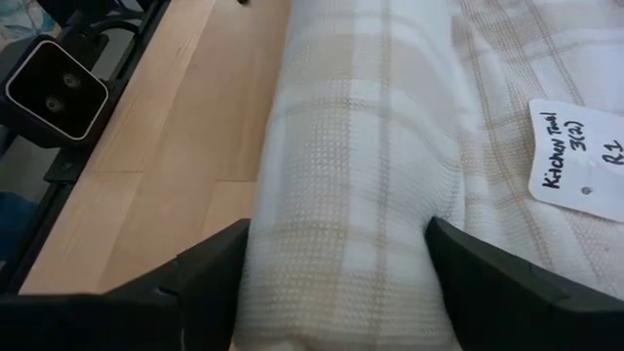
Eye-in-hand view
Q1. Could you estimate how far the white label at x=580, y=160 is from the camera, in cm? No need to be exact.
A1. About 12 cm.

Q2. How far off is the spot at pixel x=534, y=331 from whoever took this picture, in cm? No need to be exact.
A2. 6 cm or so.

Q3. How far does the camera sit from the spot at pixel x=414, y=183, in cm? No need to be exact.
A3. 10 cm.

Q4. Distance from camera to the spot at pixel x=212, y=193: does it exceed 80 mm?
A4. yes

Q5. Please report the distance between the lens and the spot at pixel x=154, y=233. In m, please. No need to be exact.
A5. Roughly 0.16 m.

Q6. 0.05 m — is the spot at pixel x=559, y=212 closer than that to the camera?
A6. no

